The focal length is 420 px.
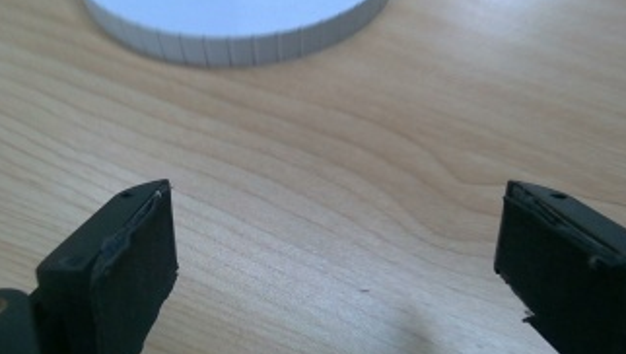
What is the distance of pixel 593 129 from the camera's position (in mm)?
175

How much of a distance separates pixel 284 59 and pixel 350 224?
0.083 m

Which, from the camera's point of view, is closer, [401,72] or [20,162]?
[20,162]

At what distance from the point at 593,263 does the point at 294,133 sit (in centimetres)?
11.6

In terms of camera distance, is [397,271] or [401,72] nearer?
[397,271]

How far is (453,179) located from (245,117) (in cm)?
8.4

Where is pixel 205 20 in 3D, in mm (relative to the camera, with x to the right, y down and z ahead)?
(-46, -67, 180)

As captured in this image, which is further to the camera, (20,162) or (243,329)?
(20,162)

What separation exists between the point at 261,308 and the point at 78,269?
77mm

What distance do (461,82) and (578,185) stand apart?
2.42 inches

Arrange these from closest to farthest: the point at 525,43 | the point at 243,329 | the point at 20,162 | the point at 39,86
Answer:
the point at 243,329 < the point at 20,162 < the point at 39,86 < the point at 525,43

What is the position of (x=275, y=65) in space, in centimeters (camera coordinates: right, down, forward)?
(-1.7, -4.9, 18.6)

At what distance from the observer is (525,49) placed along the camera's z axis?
0.198 meters

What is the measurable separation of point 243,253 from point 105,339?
76mm

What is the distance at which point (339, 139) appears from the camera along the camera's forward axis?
0.166 m

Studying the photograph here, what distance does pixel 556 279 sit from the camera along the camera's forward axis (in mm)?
77

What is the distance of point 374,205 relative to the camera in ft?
0.496

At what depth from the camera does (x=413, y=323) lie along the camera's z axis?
5.11 inches

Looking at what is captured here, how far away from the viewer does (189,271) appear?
0.135m

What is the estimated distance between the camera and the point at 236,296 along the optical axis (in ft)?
0.432

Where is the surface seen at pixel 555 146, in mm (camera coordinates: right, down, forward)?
(95, -12, 169)

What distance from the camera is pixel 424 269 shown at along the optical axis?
139 mm

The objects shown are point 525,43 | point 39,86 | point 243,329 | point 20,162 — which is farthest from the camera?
point 525,43
